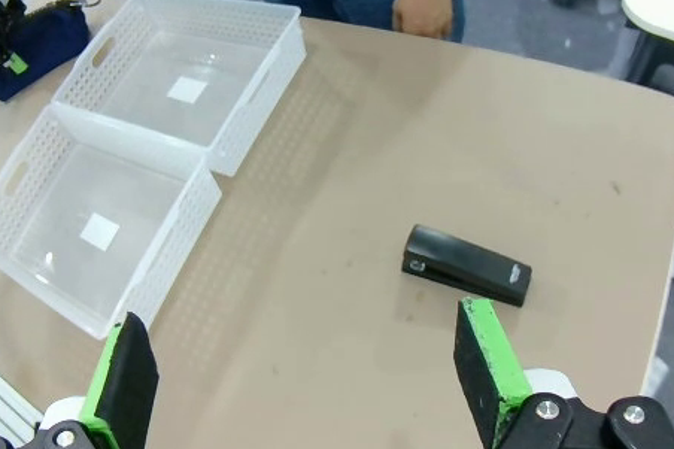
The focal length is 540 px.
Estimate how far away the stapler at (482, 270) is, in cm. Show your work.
Physical size ≈ 11.2 cm
Edges: (406, 247), (528, 285)
Size in pixels = √((528 - 406)² + (285 - 247)²) = 128 px
Depth = focal length · physical size / size in pixels = 540 · 11.2 / 128 = 47.2 cm
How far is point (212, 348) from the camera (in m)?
0.507
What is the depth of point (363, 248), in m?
0.529
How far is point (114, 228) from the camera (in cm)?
59.8
